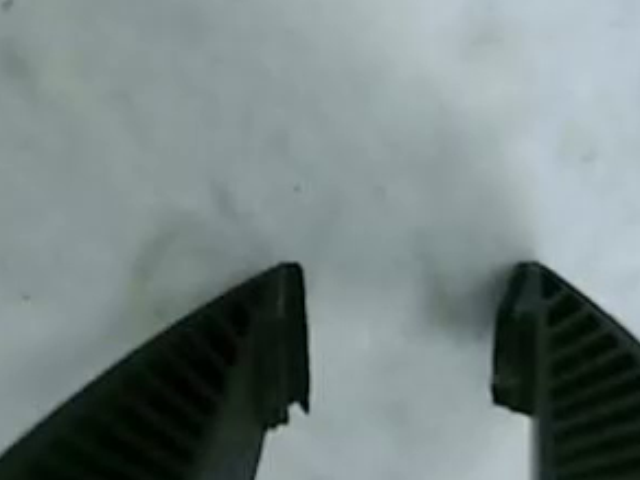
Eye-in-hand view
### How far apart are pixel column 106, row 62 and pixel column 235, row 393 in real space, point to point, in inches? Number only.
1.7

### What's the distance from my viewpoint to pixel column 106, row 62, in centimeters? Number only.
11.7

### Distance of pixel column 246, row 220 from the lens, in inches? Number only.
4.9

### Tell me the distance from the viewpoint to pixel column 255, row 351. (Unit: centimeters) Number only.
11.3

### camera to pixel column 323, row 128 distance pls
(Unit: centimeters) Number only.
12.1

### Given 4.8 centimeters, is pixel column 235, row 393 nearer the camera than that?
No

